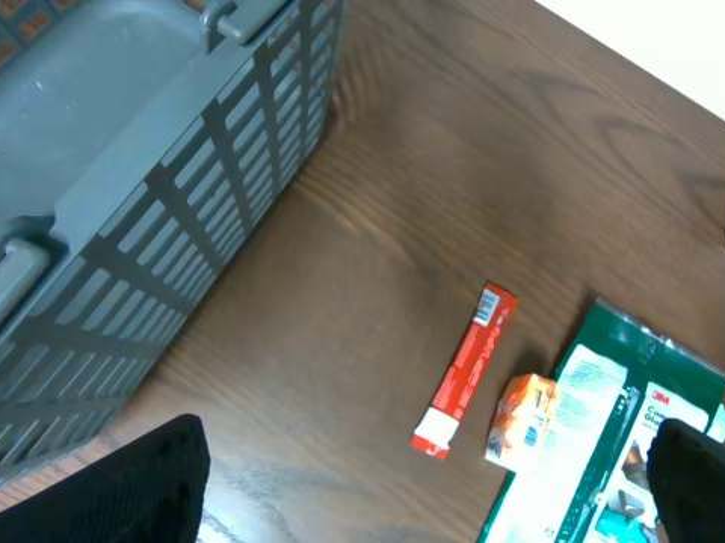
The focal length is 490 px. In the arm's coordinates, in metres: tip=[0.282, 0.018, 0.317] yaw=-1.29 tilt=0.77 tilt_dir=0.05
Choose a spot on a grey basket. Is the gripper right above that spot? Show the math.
Grey basket: pixel (132, 142)
Where the gripper would land: (345, 421)
Error right in the picture: about -0.102 m
Error up in the picture: about 0.109 m
Picture right, in the arm's axes = (cos(yaw), sin(yaw)) = (cos(-1.29), sin(-1.29)) = (0.277, -0.961)
Picture up, in the arm's axes = (-sin(yaw), cos(yaw)) = (0.961, 0.277)
Move = error right * picture right + error up * picture up = -0.102 * (0.277, -0.961) + 0.109 * (0.961, 0.277) = (0.076, 0.128) m
Target = tip + move = (0.282, 0.018) + (0.076, 0.128) = (0.358, 0.146) m
Distance to move = sqrt(0.076^2 + 0.128^2) = 0.149 m
Lined up (within 0.02 m)? 0.149 >= 0.02, so no
